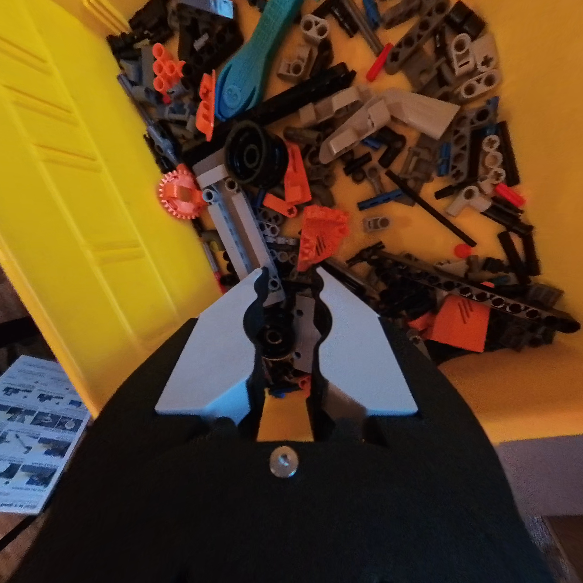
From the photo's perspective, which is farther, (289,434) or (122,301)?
(289,434)

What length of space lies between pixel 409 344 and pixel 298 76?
141 mm

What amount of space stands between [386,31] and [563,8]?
0.065 metres

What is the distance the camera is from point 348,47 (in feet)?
0.403

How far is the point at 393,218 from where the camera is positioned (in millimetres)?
138

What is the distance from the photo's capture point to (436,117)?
0.374 feet

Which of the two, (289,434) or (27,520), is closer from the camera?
(289,434)

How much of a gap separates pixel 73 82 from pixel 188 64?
60 millimetres

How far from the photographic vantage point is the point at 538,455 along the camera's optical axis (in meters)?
0.157

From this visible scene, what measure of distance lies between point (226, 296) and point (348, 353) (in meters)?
0.057

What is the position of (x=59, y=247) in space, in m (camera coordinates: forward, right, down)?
(0.102, -0.097, -0.018)

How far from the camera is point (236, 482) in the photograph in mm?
47

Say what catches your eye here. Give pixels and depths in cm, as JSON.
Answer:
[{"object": "yellow bin", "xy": [79, 189], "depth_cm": 11.5}]

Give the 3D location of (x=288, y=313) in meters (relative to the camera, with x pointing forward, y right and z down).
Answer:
(0.160, -0.002, 0.014)

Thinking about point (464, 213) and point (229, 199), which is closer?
point (464, 213)

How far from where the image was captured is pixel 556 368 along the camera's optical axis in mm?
118

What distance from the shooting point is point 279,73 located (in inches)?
5.13

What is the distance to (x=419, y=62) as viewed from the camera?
11.6 cm
